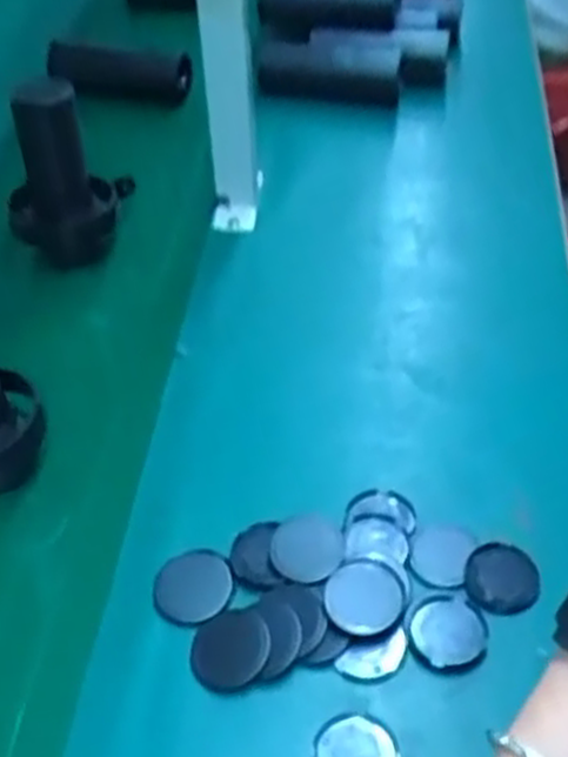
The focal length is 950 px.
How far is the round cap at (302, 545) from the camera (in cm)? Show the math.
Edges: (269, 550), (343, 550)
Actual span ≈ 5.1 cm
Span in pixels = 343 − 269 = 74 px
Depth = focal length × actual span / span in pixels = 950 × 5.1 / 74 = 65.5 cm
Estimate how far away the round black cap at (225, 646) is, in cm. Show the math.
Edges: (228, 610), (228, 692)
Actual span ≈ 5.2 cm
Span in pixels = 692 − 610 = 82 px
Depth = focal length × actual span / span in pixels = 950 × 5.2 / 82 = 60.2 cm
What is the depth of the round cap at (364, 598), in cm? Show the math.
Edges: (323, 598), (405, 598)
Actual span ≈ 5.3 cm
Span in pixels = 405 − 323 = 82 px
Depth = focal length × actual span / span in pixels = 950 × 5.3 / 82 = 61.4 cm
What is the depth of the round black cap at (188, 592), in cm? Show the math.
Edges: (153, 587), (234, 587)
Actual span ≈ 5.5 cm
Span in pixels = 234 − 153 = 81 px
Depth = focal length × actual span / span in pixels = 950 × 5.5 / 81 = 64.5 cm
